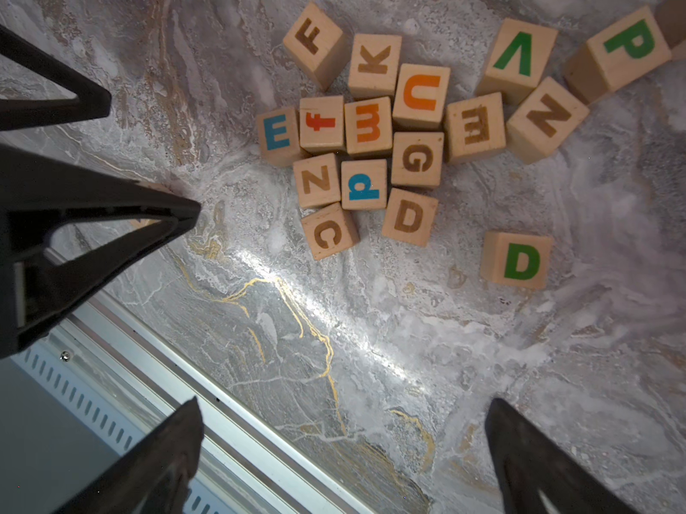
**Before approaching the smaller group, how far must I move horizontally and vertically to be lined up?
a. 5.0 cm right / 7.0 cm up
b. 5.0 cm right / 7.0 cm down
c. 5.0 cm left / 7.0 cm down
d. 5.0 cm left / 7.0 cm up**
a. 5.0 cm right / 7.0 cm up

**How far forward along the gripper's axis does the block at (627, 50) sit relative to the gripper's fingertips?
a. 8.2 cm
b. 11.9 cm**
b. 11.9 cm

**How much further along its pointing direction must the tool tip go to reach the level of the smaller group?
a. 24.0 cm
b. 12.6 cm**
b. 12.6 cm

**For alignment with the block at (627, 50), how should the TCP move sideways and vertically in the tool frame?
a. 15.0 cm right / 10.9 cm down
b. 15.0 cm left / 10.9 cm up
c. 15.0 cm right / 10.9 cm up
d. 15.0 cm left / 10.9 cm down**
c. 15.0 cm right / 10.9 cm up

